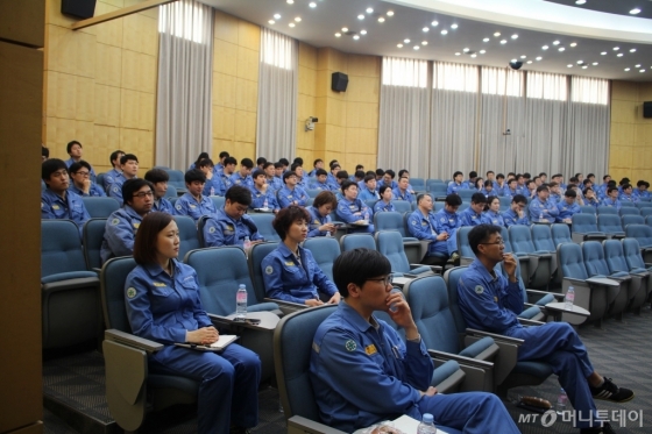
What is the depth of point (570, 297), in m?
3.99
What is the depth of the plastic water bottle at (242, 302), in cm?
313.9
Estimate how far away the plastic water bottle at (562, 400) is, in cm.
347.4
